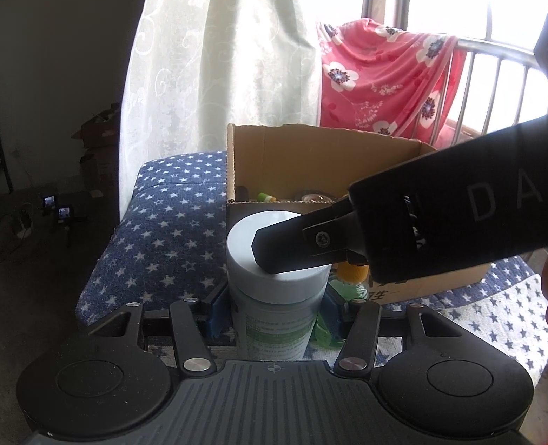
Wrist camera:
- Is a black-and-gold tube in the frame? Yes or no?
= No
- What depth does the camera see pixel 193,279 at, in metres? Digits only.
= 0.246
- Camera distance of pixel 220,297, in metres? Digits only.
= 0.114
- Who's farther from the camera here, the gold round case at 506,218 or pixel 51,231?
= Can't see any gold round case
